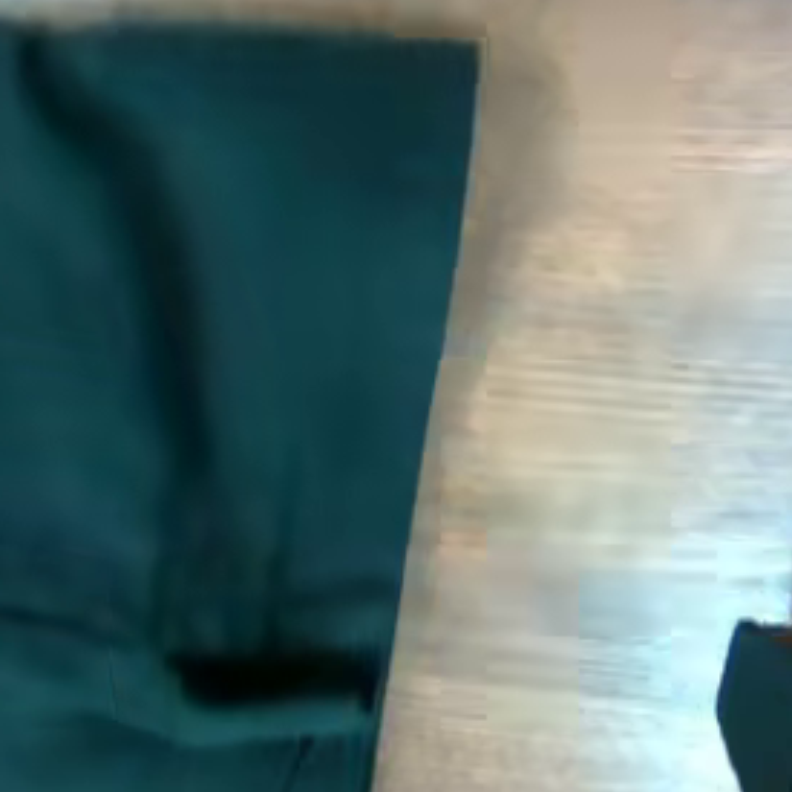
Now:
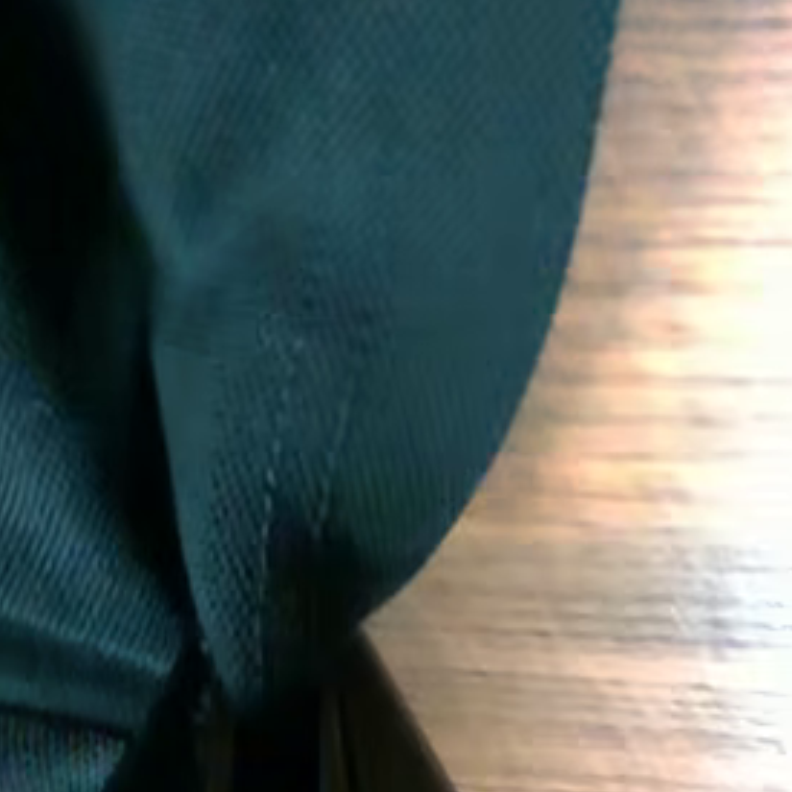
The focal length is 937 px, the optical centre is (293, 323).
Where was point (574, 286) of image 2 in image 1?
[429, 423]
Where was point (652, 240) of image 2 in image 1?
[468, 405]
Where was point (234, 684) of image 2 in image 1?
on the gripper
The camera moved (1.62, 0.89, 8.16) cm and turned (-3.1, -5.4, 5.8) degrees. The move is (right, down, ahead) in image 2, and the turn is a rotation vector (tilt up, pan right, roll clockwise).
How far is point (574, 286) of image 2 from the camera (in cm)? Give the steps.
Match in image 1: (429, 423)
Lens distortion: small
Without the rotation = (429, 423) rotated by (3.1, 5.4, -5.8) degrees = (527, 354)
Disparity in y = 354 - 286 = 68 px
Pixels from centre = 354 - 323 = 31 px
Depth = (focal length * move down - pixels from centre * move ahead) / disparity = (937 * 0.89 - 31 * 8.16) / 68 = (833.93 - 252.96) / 68 = 580.97 / 68 = 8.5 cm
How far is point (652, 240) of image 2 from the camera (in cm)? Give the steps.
Match in image 1: (468, 405)
Lens distortion: small
Without the rotation = (468, 405) rotated by (3.1, 5.4, -5.8) degrees = (566, 332)
Disparity in y = 332 - 240 = 92 px
Pixels from centre = 332 - 323 = 9 px
Depth = (focal length * move down - pixels from centre * move ahead) / disparity = (937 * 0.89 - 9 * 8.16) / 92 = (833.93 - 73.44) / 92 = 760.49 / 92 = 8.3 cm
